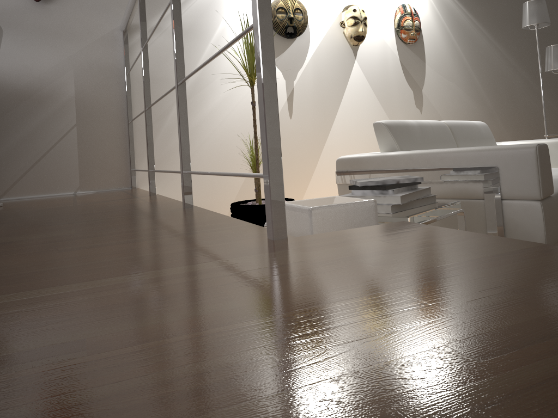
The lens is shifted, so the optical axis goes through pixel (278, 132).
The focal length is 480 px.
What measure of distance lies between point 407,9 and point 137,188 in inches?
99.1

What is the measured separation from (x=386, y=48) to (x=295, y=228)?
115 inches

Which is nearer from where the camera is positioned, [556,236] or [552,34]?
[556,236]

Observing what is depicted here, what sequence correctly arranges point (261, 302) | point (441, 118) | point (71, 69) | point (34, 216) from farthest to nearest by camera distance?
point (441, 118) → point (71, 69) → point (34, 216) → point (261, 302)

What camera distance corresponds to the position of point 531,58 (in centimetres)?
448

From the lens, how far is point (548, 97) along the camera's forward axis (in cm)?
454

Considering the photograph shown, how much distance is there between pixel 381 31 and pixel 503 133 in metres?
1.51

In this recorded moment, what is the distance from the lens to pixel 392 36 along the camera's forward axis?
12.7ft

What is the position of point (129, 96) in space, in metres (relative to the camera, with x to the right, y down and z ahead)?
(-0.93, -0.23, 2.98)

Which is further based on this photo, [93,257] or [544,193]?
[544,193]

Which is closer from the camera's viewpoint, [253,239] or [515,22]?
[253,239]

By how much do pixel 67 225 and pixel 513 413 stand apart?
127cm

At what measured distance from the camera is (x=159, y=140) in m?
3.07

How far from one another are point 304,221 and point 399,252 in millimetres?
447

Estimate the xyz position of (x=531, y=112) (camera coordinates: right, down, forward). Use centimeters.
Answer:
(234, -19, 443)

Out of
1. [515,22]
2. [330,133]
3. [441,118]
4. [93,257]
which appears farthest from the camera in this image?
[515,22]

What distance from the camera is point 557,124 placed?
456 centimetres

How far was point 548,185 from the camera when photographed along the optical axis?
1.78 metres

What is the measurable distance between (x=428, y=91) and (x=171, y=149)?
2.17 meters

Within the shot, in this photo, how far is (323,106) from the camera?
356 centimetres

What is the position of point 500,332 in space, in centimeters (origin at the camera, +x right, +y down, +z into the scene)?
(18, 16, 39)

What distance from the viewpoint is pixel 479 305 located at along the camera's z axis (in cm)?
46

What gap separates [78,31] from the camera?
2919mm
